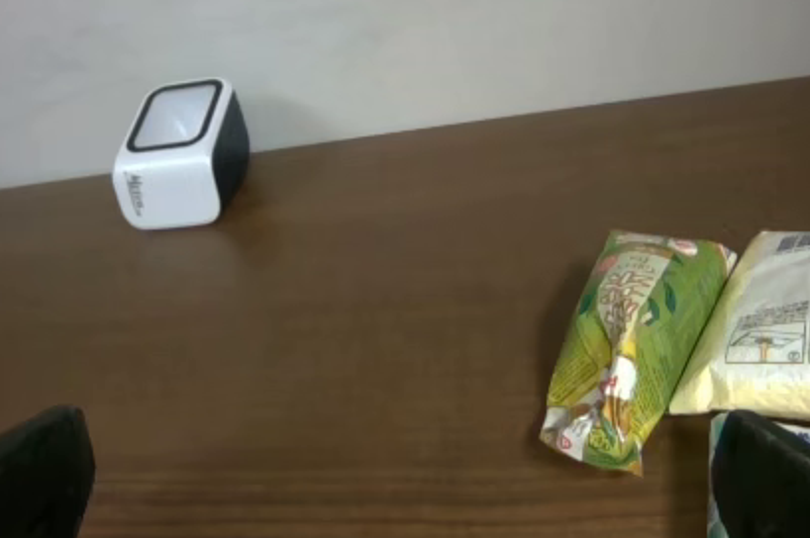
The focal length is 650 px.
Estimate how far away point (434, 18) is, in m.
0.58
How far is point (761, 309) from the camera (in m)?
0.28
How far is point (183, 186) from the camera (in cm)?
52.2
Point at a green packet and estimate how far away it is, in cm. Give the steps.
Location: (658, 275)
Edge pixels: (573, 318), (683, 367)
Size in the image = √((683 - 573)² + (367 - 318)²) = 120 px
Actual size ≈ 5.2 cm
Depth = focal length · actual size / size in the image = 650 · 5.2 / 120 = 28.2 cm
